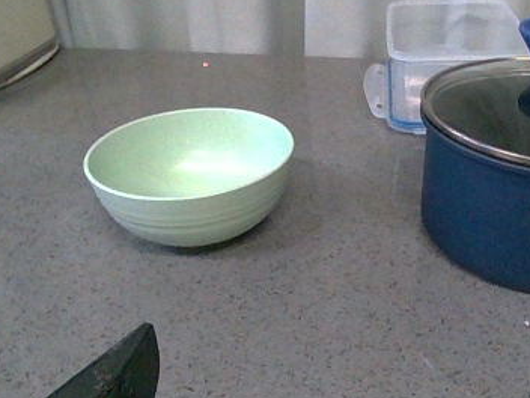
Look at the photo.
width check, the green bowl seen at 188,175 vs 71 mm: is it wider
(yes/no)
yes

